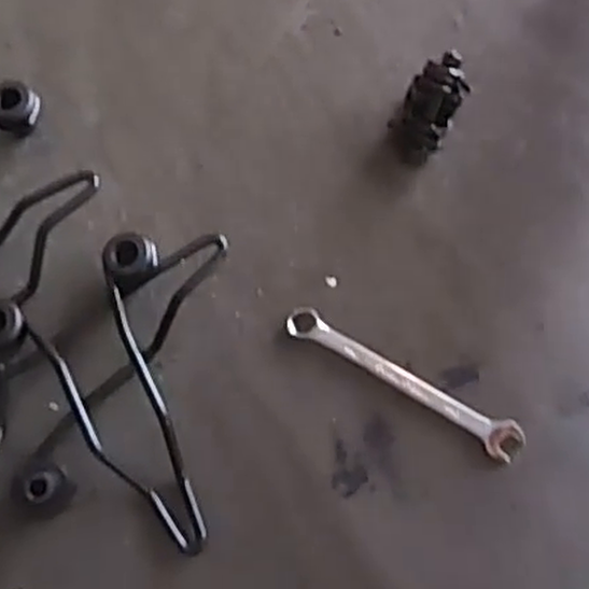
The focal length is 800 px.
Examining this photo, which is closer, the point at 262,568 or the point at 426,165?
the point at 262,568

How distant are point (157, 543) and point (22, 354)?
0.15 metres

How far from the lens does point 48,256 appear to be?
0.54 m

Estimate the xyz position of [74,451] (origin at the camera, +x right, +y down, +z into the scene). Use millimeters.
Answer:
(-136, 97, 507)

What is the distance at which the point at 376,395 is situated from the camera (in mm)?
516

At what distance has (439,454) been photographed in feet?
1.66

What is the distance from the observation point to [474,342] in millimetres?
523

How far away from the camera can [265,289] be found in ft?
1.74

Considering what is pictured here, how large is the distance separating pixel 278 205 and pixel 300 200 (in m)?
0.02

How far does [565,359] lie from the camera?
520 millimetres

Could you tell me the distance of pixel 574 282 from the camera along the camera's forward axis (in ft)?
1.73

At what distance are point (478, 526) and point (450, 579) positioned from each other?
3.7cm

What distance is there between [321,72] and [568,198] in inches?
7.61

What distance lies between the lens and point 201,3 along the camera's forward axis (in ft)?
1.89

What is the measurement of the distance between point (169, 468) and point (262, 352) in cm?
9.3

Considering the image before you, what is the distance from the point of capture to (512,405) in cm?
51.4

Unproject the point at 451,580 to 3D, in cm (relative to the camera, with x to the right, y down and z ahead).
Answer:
(9.7, 17.5, 49.2)

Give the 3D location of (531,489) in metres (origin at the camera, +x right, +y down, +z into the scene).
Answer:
(0.150, 0.123, 0.504)

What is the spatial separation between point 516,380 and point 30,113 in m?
0.37

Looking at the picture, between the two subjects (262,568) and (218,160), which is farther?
(218,160)
